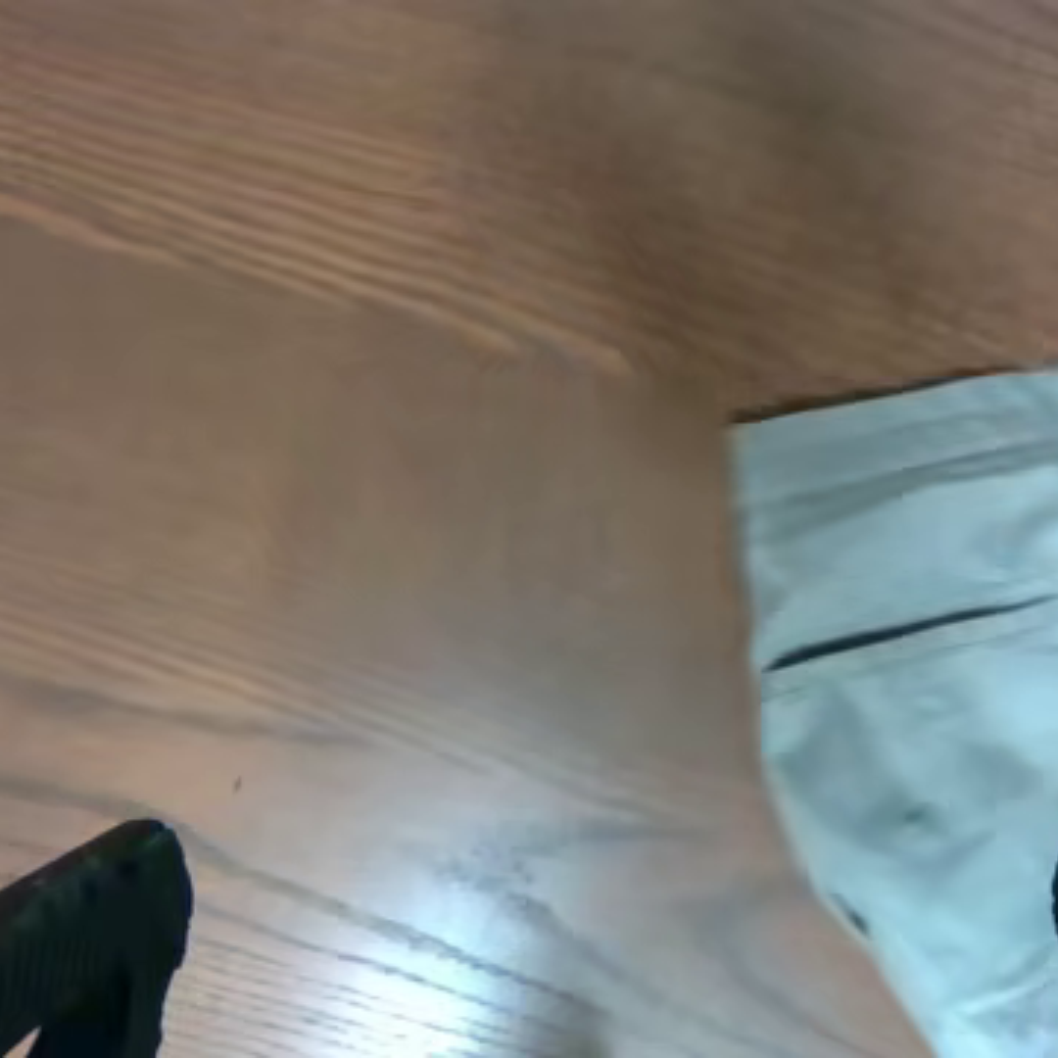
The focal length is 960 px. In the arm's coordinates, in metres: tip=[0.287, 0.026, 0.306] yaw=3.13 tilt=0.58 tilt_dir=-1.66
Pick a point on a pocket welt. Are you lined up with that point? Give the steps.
Pocket welt: at (915, 627)
Going straight down, the gripper lands at: (588, 702)
Error right in the picture: about 0.143 m
Error up in the picture: about 0.033 m
Picture right, in the arm's axes = (cos(yaw), sin(yaw)) = (cos(3.13), sin(3.13)) = (-1.000, 0.012)
Picture up, in the arm's axes = (-sin(yaw), cos(yaw)) = (-0.012, -1.000)
Move = error right * picture right + error up * picture up = 0.143 * (-1.000, 0.012) + 0.033 * (-0.012, -1.000) = (-0.143, -0.031) m
Target = tip + move = (0.287, 0.026) + (-0.143, -0.031) = (0.144, -0.005) m
Distance to move = sqrt((-0.143)^2 + (-0.031)^2) = 0.146 m
Lined up (within 0.02 m)? 0.146 >= 0.02, so no
